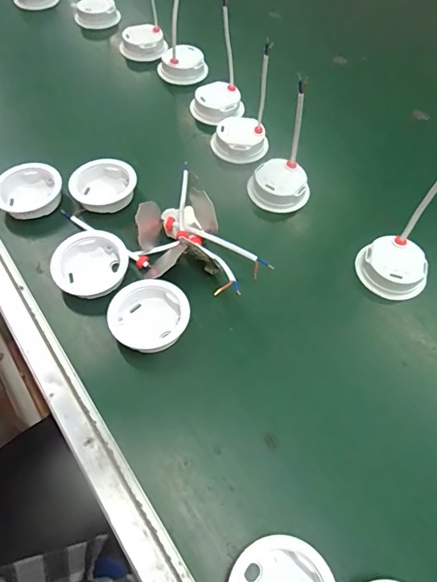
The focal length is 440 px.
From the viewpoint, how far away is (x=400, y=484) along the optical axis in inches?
14.61

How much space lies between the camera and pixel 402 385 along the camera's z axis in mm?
407

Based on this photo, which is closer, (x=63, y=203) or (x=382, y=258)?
(x=382, y=258)

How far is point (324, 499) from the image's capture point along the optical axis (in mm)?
377

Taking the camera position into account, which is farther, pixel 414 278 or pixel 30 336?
pixel 414 278

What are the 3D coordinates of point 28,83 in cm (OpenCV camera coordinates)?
(-26.6, -29.1, 61.1)

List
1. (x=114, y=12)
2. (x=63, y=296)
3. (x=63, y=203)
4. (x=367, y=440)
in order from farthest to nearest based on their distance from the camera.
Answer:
(x=114, y=12) > (x=63, y=203) > (x=63, y=296) > (x=367, y=440)

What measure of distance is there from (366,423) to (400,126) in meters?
0.466

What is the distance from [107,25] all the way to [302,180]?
466 millimetres

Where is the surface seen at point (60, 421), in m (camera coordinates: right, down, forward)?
(-0.129, 0.106, 0.354)

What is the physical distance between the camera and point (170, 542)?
12.74 inches

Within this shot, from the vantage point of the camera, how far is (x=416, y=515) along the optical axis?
0.354 metres

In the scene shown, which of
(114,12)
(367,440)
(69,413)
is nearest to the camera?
(69,413)

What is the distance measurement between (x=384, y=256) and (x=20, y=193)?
40.9 centimetres

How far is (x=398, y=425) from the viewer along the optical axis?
1.294 ft

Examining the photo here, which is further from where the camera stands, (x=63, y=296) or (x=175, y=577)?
(x=63, y=296)

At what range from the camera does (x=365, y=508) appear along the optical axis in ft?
1.203

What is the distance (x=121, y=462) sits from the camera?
35.3cm

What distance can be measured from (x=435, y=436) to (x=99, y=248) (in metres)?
0.365

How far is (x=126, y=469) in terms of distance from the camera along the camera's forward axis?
1.154ft

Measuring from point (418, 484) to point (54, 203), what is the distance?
0.449 m

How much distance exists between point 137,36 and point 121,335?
503 millimetres

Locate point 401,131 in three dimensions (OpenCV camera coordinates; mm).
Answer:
(274, -239, 653)
